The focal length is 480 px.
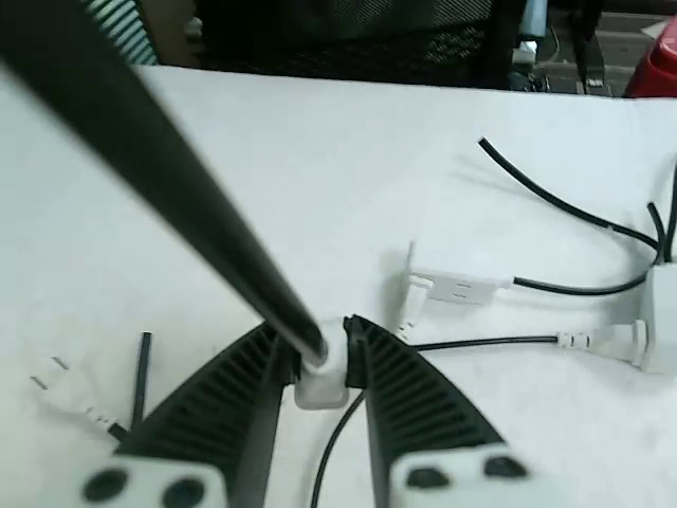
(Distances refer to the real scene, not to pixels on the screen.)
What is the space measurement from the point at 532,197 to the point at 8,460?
1.066ft

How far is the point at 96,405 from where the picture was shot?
0.239m

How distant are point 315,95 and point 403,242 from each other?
0.170 metres

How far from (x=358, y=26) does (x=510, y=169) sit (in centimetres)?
43.3

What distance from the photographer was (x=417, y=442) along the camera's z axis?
0.084m

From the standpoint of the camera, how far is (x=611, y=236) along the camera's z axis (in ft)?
0.953

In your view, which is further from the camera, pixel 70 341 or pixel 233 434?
pixel 70 341

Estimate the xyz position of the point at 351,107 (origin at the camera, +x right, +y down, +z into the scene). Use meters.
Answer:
(0.004, -0.118, 0.382)

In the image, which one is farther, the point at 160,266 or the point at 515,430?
the point at 160,266

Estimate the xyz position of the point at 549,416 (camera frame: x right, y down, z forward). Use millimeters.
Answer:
(96, 76, 226)

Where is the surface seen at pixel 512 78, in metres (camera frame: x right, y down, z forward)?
(0.234, -0.248, 0.676)

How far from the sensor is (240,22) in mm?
671

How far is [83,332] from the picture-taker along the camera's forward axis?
26.5 cm

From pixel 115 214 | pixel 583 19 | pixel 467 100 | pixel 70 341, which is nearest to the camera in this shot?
pixel 70 341

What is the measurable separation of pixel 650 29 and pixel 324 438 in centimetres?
211.1

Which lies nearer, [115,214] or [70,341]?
[70,341]

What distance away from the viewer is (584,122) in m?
0.357

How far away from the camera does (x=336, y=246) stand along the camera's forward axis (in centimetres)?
29.5

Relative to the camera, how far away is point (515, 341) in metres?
0.247

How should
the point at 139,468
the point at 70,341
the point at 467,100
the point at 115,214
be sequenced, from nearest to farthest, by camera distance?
1. the point at 139,468
2. the point at 70,341
3. the point at 115,214
4. the point at 467,100

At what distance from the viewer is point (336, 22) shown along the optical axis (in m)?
0.654

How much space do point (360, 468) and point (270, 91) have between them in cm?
30.6

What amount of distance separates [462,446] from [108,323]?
0.794 feet
